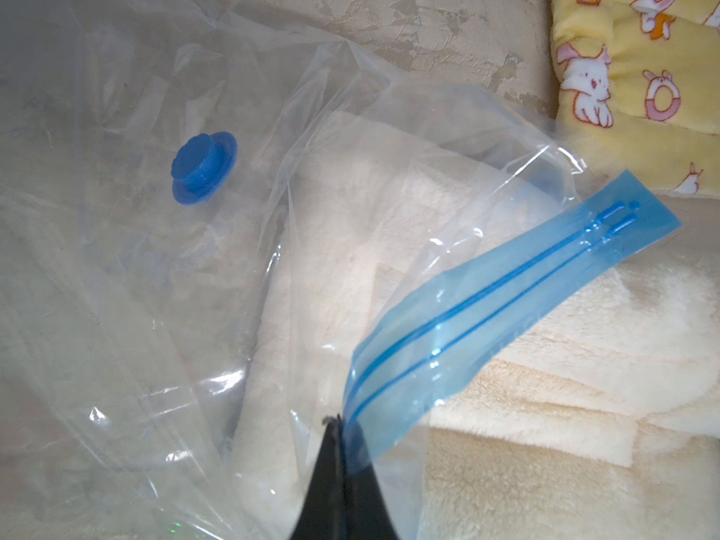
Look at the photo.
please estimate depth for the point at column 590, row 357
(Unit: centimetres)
14.7 cm
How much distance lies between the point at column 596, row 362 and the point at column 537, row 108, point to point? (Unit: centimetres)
27.6 cm
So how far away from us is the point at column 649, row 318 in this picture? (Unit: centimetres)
13.9 cm
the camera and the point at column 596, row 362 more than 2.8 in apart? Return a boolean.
true
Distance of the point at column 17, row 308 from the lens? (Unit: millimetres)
199 mm
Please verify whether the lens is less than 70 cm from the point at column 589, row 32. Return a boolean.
true
